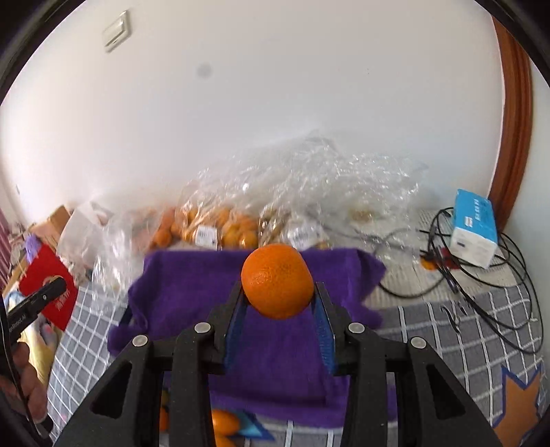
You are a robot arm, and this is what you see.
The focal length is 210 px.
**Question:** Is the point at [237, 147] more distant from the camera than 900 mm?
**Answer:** No

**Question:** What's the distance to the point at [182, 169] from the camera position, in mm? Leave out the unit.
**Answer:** 411

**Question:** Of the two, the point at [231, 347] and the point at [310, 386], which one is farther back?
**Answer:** point at [310, 386]

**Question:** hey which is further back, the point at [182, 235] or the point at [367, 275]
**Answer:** point at [182, 235]

